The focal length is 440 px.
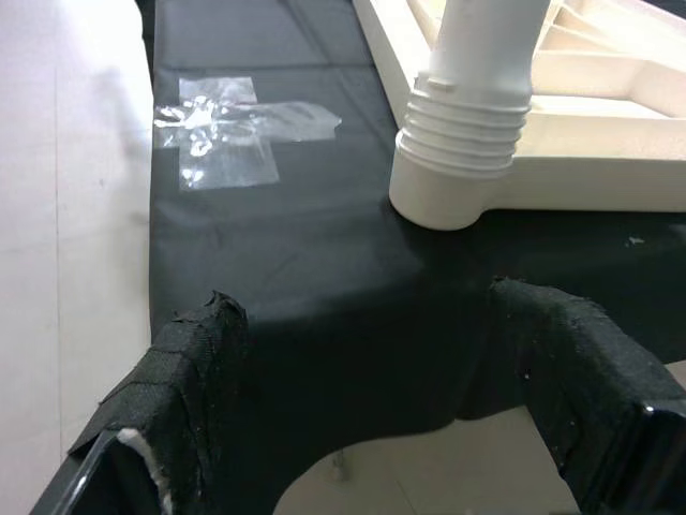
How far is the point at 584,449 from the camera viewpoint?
0.07 metres

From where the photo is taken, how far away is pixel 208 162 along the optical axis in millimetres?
254

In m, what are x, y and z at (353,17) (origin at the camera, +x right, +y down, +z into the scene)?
(0.007, -0.222, 0.402)

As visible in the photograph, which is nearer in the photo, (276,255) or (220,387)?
(220,387)

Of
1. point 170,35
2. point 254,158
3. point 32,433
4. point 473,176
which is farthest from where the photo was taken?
point 32,433

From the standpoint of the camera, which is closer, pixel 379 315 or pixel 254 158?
pixel 379 315

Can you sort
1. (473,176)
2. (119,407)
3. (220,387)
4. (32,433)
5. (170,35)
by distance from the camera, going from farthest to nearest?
(32,433), (170,35), (473,176), (220,387), (119,407)

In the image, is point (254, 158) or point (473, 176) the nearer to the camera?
point (473, 176)

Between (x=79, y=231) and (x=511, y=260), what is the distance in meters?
1.09

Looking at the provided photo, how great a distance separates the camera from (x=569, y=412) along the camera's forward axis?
73mm

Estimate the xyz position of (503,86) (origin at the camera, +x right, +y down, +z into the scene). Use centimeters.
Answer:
(6.5, -7.0, 17.8)

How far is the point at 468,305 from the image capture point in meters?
0.21

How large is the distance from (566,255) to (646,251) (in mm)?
50

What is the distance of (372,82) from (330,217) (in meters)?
0.15

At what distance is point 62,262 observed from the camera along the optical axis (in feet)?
3.19

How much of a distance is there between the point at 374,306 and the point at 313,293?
0.093 ft

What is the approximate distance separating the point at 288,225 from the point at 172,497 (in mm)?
167

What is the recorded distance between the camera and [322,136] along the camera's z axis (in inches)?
10.98

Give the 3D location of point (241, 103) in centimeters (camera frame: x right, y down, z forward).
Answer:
(-7.0, -10.3, 29.2)

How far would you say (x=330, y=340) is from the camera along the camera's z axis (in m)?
0.19

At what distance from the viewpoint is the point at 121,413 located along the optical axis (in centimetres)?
6.1

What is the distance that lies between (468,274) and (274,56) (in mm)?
238

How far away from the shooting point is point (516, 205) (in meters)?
0.24
